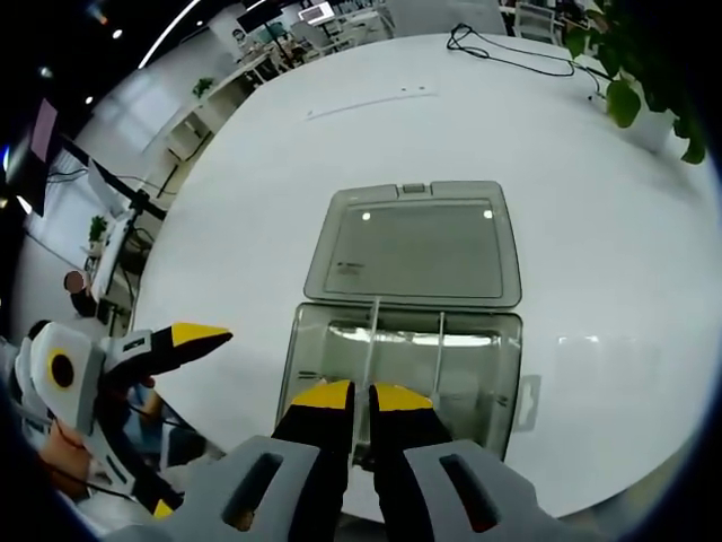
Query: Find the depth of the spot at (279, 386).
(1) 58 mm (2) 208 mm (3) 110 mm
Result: (2) 208 mm
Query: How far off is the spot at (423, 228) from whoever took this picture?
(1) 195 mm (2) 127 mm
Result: (1) 195 mm
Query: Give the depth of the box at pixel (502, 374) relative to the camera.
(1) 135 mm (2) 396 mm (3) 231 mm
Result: (1) 135 mm
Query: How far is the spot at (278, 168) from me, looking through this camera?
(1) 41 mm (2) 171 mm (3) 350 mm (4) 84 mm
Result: (3) 350 mm
